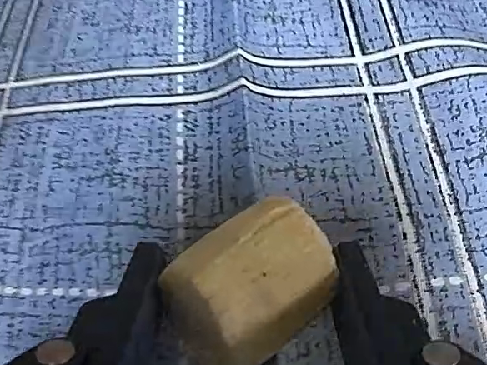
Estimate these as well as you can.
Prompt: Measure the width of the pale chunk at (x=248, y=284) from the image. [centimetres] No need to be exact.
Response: 4

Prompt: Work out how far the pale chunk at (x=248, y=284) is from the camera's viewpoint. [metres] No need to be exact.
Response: 0.10

